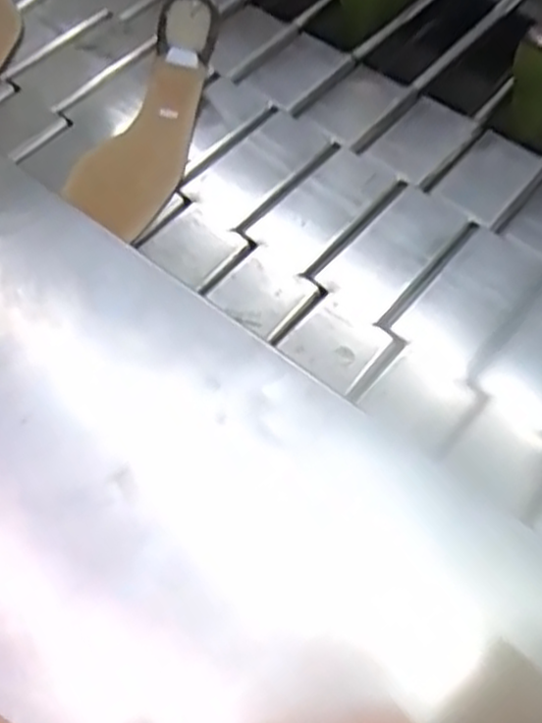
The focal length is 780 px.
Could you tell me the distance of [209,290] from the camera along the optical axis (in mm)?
550

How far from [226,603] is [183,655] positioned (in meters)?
0.033

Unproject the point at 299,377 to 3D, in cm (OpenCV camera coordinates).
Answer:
(1.7, 1.0, 46.8)

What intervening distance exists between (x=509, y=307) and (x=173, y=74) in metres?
0.330

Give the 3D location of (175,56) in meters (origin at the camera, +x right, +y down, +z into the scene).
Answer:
(-0.080, -0.255, 0.638)

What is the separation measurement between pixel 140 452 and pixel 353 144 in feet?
1.125

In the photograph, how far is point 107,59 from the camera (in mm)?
687

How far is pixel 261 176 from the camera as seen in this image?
614mm

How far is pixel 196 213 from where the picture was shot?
1.905 ft

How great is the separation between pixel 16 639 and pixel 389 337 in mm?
300

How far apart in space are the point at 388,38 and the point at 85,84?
0.282 meters

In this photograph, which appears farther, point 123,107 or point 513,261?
point 123,107

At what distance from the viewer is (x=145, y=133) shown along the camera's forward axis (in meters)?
0.617

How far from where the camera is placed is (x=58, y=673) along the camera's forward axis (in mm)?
379

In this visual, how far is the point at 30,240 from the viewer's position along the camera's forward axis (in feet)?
1.671

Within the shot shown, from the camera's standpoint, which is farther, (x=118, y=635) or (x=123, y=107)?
(x=123, y=107)

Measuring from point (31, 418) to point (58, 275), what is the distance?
102mm

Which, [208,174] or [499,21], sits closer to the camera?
[208,174]

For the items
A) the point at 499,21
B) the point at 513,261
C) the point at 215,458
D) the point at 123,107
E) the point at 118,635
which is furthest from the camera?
the point at 499,21

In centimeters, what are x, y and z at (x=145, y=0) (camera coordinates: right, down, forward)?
(-12.4, -35.9, 75.6)

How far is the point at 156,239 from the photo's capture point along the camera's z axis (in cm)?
56.9

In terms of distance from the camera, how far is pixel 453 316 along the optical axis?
1.793ft

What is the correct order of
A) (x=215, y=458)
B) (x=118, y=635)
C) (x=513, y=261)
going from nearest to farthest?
1. (x=118, y=635)
2. (x=215, y=458)
3. (x=513, y=261)
